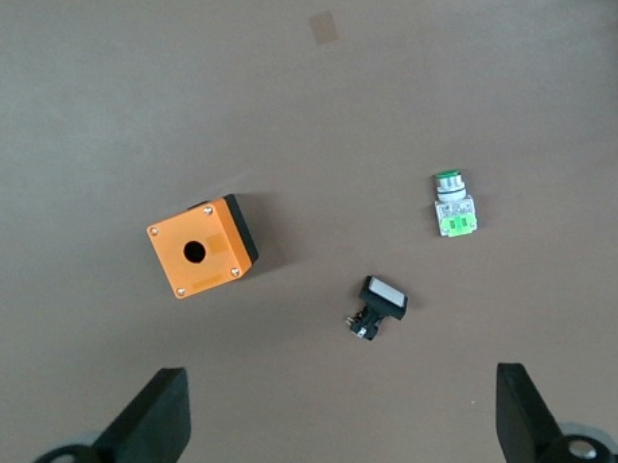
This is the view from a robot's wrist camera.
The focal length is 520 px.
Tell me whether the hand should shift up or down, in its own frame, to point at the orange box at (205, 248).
down

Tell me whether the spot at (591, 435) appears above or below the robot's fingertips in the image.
below

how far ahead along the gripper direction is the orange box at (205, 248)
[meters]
0.330 meters

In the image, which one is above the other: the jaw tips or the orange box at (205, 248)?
the orange box at (205, 248)

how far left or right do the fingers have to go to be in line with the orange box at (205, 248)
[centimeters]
left: 15.5 centimeters

